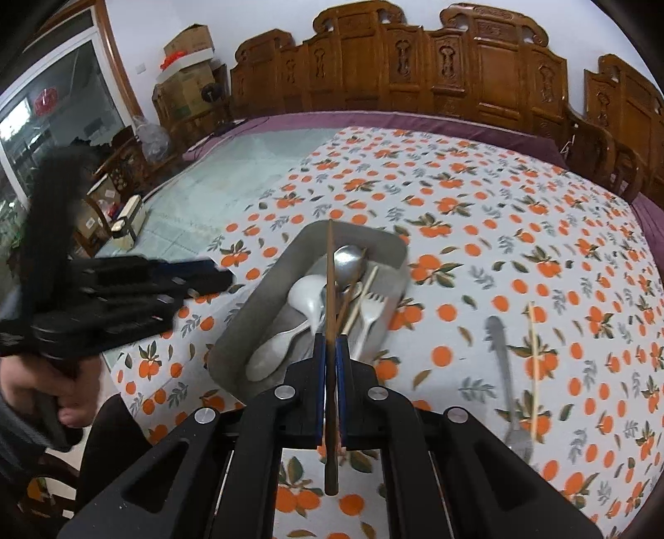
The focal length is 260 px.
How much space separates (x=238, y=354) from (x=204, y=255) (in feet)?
0.722

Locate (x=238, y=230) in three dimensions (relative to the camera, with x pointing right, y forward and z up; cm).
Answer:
(-15.5, 41.0, 8.4)

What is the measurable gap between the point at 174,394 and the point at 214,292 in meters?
0.176

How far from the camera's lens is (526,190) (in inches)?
13.70

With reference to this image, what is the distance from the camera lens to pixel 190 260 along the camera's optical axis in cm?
19.0

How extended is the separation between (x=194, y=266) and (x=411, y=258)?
0.783 ft

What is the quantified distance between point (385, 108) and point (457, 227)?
3.620 feet

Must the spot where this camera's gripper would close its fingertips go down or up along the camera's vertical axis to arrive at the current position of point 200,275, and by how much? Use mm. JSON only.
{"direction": "up", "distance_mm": 40}

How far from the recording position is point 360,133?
1.960 ft

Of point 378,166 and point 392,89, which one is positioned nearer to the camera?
point 378,166

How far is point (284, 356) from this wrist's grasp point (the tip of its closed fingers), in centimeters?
12.2

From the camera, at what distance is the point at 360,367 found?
3.87 inches

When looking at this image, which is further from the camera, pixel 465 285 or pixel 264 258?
pixel 264 258

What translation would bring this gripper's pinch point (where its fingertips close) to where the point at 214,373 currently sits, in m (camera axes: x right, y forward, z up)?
(-0.103, 0.068, -0.046)

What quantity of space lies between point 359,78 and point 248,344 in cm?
139.1

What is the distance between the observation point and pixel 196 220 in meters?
0.482

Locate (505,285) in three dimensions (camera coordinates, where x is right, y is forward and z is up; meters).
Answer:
(0.204, 0.248, -0.006)

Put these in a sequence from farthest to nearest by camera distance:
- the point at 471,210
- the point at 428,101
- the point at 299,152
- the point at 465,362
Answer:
the point at 428,101
the point at 299,152
the point at 471,210
the point at 465,362

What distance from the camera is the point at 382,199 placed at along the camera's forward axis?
0.386 metres

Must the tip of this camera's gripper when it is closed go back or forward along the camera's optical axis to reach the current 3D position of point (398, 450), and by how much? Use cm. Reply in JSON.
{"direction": "back", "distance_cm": 7.5}

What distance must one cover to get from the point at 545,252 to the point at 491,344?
0.180m

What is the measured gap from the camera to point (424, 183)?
39.8 centimetres

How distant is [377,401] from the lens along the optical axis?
0.074 m

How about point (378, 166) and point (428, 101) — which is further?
point (428, 101)

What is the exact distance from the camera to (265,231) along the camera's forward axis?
0.390 metres

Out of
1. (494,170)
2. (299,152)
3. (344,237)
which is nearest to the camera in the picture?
(344,237)

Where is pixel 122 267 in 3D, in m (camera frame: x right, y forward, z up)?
(-0.155, 0.144, 0.010)
